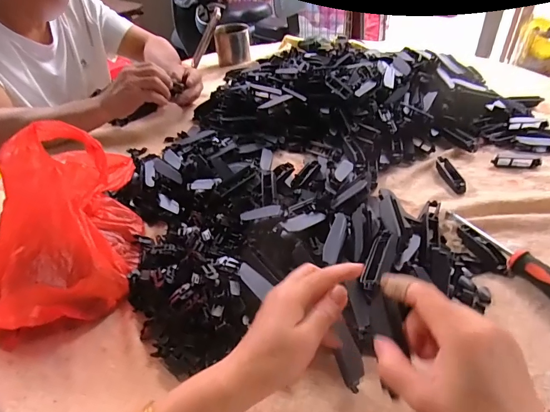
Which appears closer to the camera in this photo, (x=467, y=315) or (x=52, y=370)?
(x=467, y=315)

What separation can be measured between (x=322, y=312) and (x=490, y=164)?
43.1cm

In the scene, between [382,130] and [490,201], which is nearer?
[490,201]

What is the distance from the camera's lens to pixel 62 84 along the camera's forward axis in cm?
90.9

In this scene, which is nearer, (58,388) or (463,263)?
(58,388)

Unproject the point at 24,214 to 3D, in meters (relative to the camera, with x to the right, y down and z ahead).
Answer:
(-0.247, 0.008, 0.355)

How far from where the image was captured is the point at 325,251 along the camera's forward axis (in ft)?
1.278

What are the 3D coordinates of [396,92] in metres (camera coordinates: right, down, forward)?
(0.214, -0.200, 0.641)

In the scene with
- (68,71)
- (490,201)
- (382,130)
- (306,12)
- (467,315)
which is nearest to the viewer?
(467,315)

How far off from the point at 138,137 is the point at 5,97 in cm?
33.7

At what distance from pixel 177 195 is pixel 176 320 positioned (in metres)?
0.202

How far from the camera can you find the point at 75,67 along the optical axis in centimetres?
92.2

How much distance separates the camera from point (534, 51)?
5.074 ft

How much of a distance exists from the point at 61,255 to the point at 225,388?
0.743ft

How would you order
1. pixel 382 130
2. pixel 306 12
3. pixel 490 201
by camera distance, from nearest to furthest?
1. pixel 490 201
2. pixel 382 130
3. pixel 306 12

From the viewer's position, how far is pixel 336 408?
320 millimetres

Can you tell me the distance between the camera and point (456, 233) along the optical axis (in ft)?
1.504

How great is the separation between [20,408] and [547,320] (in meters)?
0.514

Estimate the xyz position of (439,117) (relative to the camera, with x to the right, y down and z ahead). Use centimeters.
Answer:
(28.6, -15.4, 63.7)

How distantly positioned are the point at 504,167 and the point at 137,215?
547 millimetres

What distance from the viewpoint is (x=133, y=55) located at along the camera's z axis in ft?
3.171

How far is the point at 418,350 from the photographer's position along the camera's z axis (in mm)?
271

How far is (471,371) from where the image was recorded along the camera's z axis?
21.8 cm
